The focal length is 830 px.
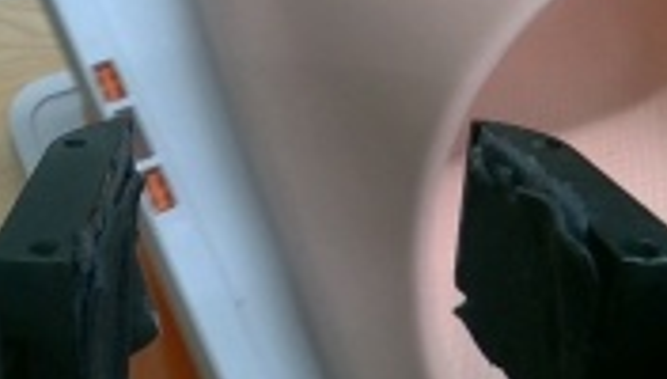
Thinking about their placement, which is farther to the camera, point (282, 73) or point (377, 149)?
point (282, 73)

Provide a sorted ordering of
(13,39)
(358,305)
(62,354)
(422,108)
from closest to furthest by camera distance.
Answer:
(62,354), (422,108), (358,305), (13,39)

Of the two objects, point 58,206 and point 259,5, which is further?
point 259,5

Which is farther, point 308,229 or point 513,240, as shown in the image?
point 308,229

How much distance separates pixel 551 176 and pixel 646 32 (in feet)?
0.35

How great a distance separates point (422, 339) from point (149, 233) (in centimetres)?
5.9

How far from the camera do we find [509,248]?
99mm

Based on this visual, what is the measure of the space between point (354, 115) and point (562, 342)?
0.222 ft

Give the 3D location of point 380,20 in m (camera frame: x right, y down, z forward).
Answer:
(0.007, -0.028, 0.140)

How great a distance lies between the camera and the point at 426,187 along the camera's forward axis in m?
0.12

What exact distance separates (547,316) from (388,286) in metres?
0.05

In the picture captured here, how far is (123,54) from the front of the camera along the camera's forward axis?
17.5cm

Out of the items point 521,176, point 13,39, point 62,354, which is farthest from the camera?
point 13,39

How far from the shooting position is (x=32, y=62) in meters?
0.35

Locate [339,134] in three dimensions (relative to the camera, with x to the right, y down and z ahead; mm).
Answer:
(0, -10, 149)

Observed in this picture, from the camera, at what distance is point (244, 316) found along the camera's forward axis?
163 mm

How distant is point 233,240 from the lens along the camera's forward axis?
168mm

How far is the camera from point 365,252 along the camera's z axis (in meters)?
0.14

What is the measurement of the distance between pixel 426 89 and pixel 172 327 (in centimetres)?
9.3

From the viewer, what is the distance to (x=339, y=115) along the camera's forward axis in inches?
5.82

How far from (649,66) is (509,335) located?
4.40 inches

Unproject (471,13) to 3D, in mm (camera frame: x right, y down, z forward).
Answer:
(21, -27, 130)

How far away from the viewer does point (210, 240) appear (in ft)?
0.55
